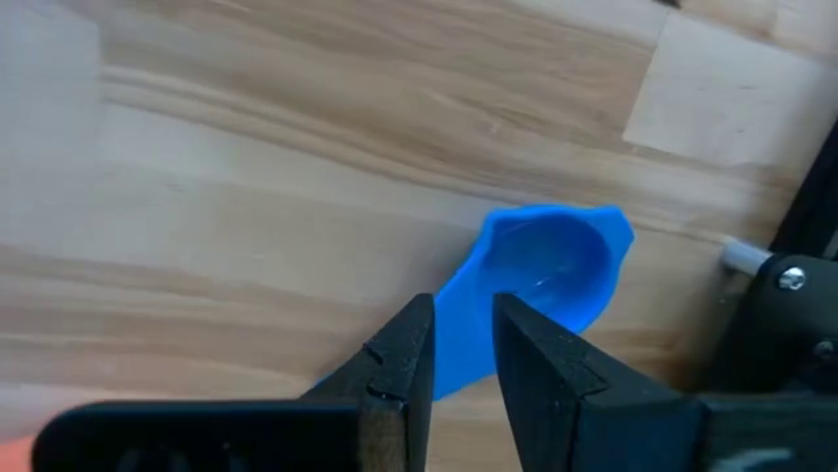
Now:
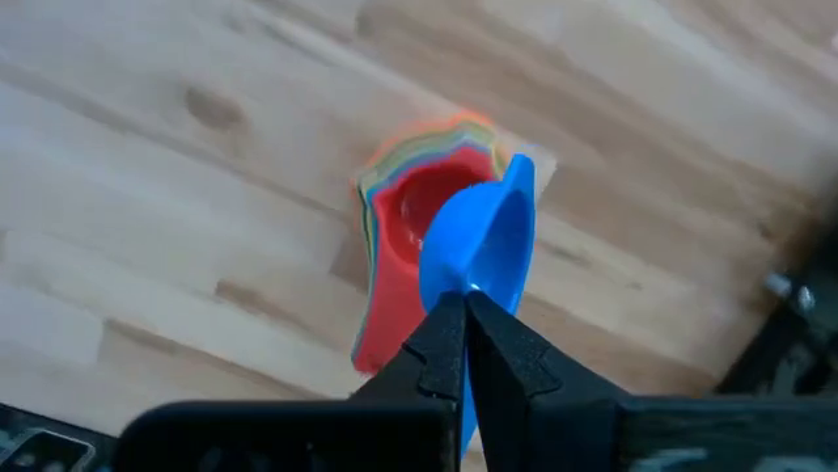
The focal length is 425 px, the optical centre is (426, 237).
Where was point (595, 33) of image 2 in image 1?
[232, 225]
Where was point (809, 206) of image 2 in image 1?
[667, 343]
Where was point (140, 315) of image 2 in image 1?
out of view
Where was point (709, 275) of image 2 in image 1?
hidden
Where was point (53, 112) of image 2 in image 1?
out of view
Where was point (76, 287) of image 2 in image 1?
out of view
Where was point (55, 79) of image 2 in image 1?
out of view
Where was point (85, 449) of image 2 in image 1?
out of view
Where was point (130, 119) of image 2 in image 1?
out of view
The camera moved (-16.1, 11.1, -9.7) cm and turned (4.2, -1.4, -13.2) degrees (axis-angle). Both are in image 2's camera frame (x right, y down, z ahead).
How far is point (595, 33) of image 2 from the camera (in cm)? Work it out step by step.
In image 1: (232, 225)
Lens distortion: small
With the camera's turn undone = (232, 225) rotated by (-4.2, 1.4, 13.2) degrees = (249, 214)
Parallax in x = 249 - 595 = -346 px
Pixels from centre = 249 - 426 = -177 px
Depth = (focal length · move right - pixels from centre · move ahead) / parallax = (425 · (-16.1) - (-177) · (-9.7)) / (-346) = (-6842.5 - 1716.9) / (-346) = -8559.4 / (-346) = 24.7 cm
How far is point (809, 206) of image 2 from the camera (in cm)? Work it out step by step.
In image 1: (667, 343)
Lens distortion: small
With the camera's turn undone = (667, 343) rotated by (-4.2, 1.4, 13.2) degrees = (652, 434)
Parallax in y = 434 - 206 = 228 px
Pixels from centre = 434 - 237 = 197 px
Depth = (focal length · move down - pixels from centre · move ahead) / parallax = (425 · 11.1 - 197 · (-9.7)) / 228 = (4717.5 - (-1910.9)) / 228 = 6628.4 / 228 = 29.1 cm
